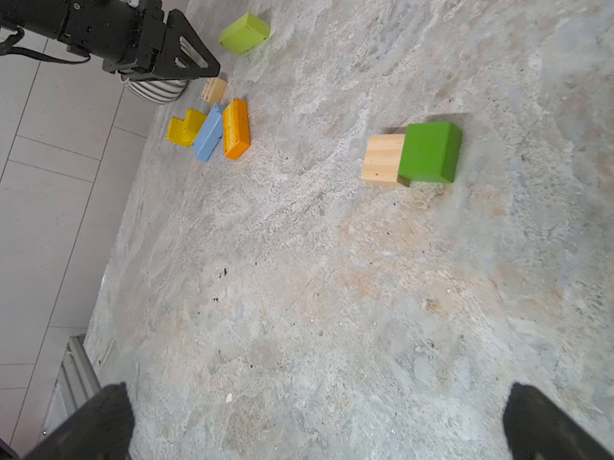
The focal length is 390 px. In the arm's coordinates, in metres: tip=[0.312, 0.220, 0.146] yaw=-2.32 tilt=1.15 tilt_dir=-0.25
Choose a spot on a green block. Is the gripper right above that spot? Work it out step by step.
Green block: at (247, 31)
Spot straight below the gripper: (523, 398)
Offset right in the picture ≈ -0.200 m
Offset up in the picture ≈ 0.333 m
Picture right, in the arm's axes = (cos(yaw), sin(yaw)) = (cos(-2.32), sin(-2.32)) = (-0.681, -0.732)
Picture up, in the arm's axes = (-sin(yaw), cos(yaw)) = (0.732, -0.681)
Move = offset right × picture right + offset up × picture up = -0.200 × (-0.681, -0.732) + 0.333 × (0.732, -0.681) = (0.380, -0.080) m
New position = tip + move = (0.312, 0.220) + (0.380, -0.080) = (0.692, 0.140) m
Distance to move = √(0.380² + (-0.080)²) = 0.388 m
Lined up (within 0.02 m)? 0.388 ≥ 0.02, so no
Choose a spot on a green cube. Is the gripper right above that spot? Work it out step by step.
Green cube: at (430, 152)
Spot straight below the gripper: (523, 398)
Offset right in the picture ≈ -0.017 m
Offset up in the picture ≈ 0.118 m
Picture right, in the arm's axes = (cos(yaw), sin(yaw)) = (cos(-2.32), sin(-2.32)) = (-0.681, -0.732)
Picture up, in the arm's axes = (-sin(yaw), cos(yaw)) = (0.732, -0.681)
Move = offset right × picture right + offset up × picture up = -0.017 × (-0.681, -0.732) + 0.118 × (0.732, -0.681) = (0.098, -0.068) m
New position = tip + move = (0.312, 0.220) + (0.098, -0.068) = (0.410, 0.152) m
Distance to move = √(0.098² + (-0.068)²) = 0.119 m
Lined up (within 0.02 m)? 0.119 ≥ 0.02, so no
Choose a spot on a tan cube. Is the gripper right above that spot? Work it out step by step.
Tan cube: at (384, 147)
Spot straight below the gripper: (523, 398)
Offset right in the picture ≈ -0.049 m
Offset up in the picture ≈ 0.135 m
Picture right, in the arm's axes = (cos(yaw), sin(yaw)) = (cos(-2.32), sin(-2.32)) = (-0.681, -0.732)
Picture up, in the arm's axes = (-sin(yaw), cos(yaw)) = (0.732, -0.681)
Move = offset right × picture right + offset up × picture up = -0.049 × (-0.681, -0.732) + 0.135 × (0.732, -0.681) = (0.132, -0.056) m
New position = tip + move = (0.312, 0.220) + (0.132, -0.056) = (0.444, 0.164) m
Distance to move = √(0.132² + (-0.056)²) = 0.143 m
Lined up (within 0.02 m)? 0.143 ≥ 0.02, so no
